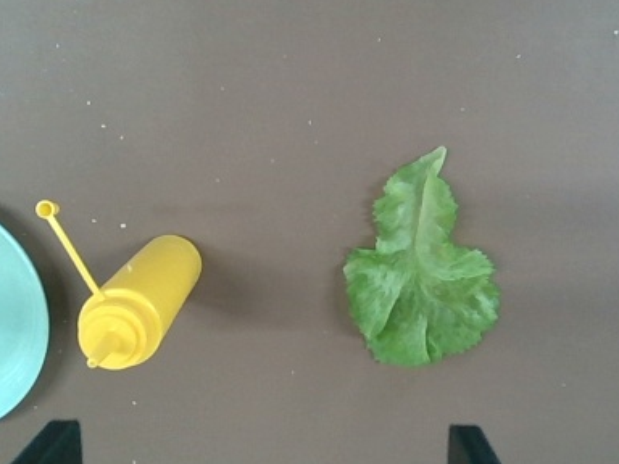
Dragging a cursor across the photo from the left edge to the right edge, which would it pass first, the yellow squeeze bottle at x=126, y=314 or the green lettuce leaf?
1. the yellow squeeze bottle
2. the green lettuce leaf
1. the yellow squeeze bottle
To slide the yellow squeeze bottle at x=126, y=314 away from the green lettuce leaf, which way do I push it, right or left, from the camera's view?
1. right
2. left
2. left
